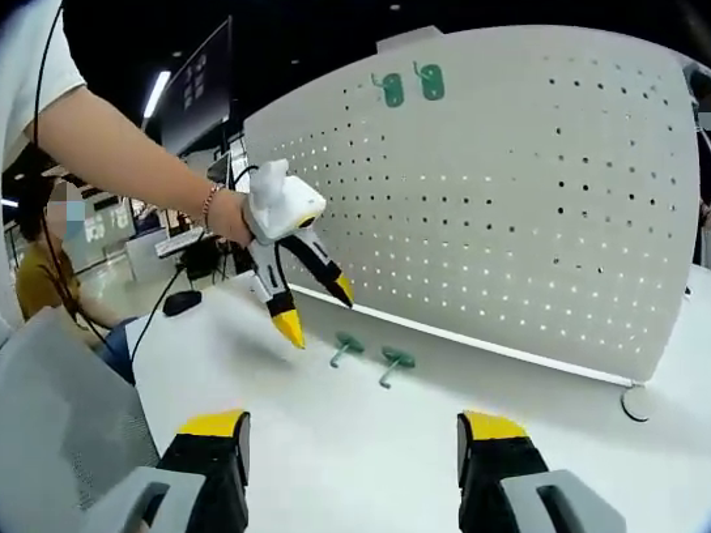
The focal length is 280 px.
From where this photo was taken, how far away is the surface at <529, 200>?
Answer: 229 mm
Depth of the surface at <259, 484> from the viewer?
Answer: 165 mm
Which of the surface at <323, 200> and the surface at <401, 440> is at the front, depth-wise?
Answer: the surface at <401, 440>
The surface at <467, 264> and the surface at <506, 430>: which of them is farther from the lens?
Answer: the surface at <467, 264>
